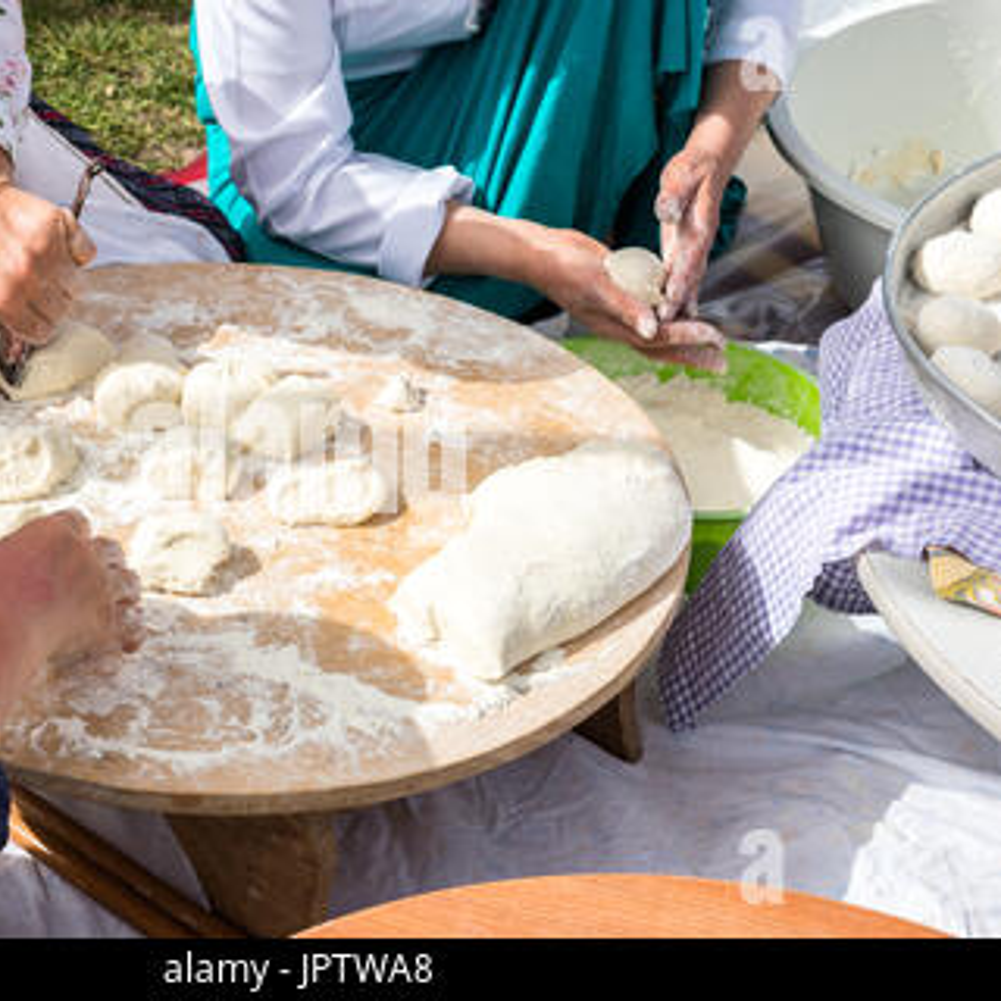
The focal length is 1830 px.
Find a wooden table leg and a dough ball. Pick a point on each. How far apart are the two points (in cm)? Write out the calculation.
Wooden table leg: pixel (264, 868), depth: about 165.5 cm
Dough ball: pixel (548, 555), depth: about 165.8 cm
Gap across the image: about 38.3 cm
Depth gap = 165.8 - 165.5 = 0.3 cm
Straight-line distance = sqrt(gap across the image^2 + depth gap^2) = sqrt(38.3^2 + 0.3^2) = 38.3 cm
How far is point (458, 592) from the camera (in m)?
1.60
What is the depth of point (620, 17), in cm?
220.4
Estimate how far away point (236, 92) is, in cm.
216.9
